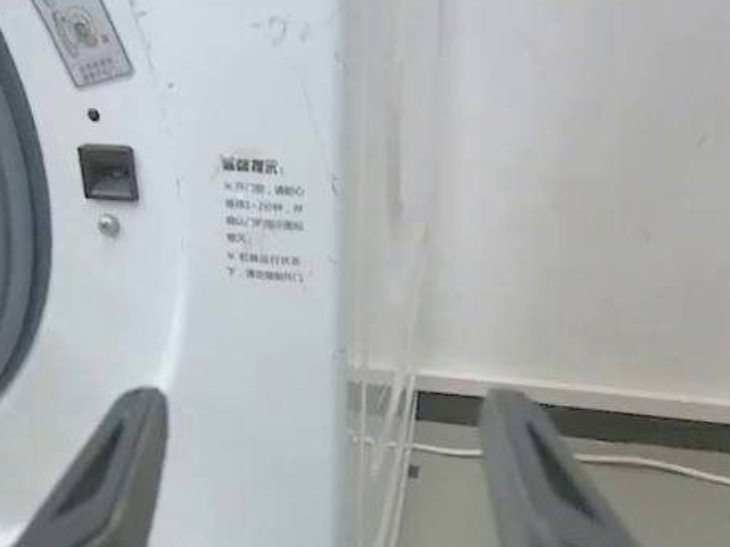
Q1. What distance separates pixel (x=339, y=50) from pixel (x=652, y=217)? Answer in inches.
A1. That's roughly 24.3 in.

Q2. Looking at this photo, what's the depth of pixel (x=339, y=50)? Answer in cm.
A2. Roughly 25.4 cm.

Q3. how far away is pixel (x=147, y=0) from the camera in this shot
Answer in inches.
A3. Looks like 10.0 in.

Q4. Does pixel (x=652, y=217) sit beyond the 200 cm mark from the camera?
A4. no

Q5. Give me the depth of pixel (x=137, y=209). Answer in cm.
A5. The depth is 30.8 cm.

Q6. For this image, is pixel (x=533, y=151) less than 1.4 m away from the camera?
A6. yes

